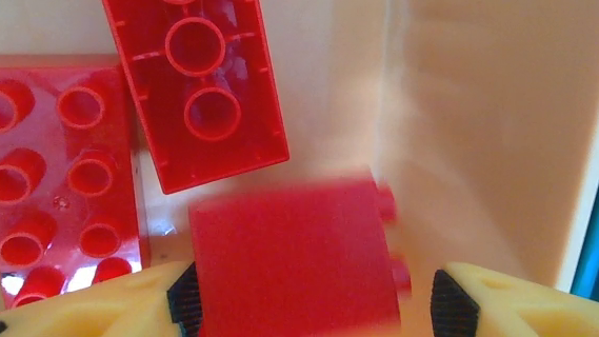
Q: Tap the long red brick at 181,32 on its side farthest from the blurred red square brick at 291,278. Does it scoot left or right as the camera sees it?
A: right
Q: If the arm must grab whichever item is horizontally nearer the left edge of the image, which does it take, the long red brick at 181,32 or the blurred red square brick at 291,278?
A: the long red brick
